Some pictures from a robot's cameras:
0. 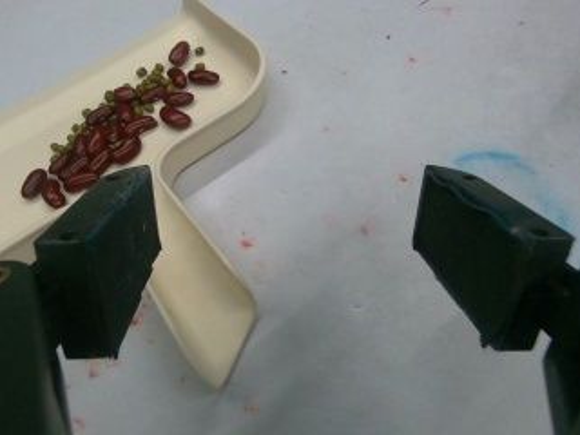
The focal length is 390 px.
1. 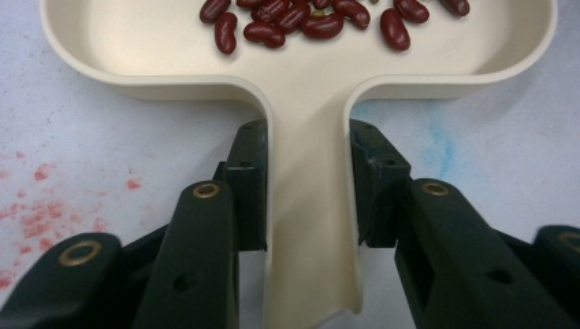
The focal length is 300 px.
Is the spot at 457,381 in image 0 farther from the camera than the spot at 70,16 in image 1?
yes
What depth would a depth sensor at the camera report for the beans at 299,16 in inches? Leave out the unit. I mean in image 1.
4.7
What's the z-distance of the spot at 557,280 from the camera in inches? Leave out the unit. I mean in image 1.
2.3
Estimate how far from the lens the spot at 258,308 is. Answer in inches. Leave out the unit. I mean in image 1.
3.8
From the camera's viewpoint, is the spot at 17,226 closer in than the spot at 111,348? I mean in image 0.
no
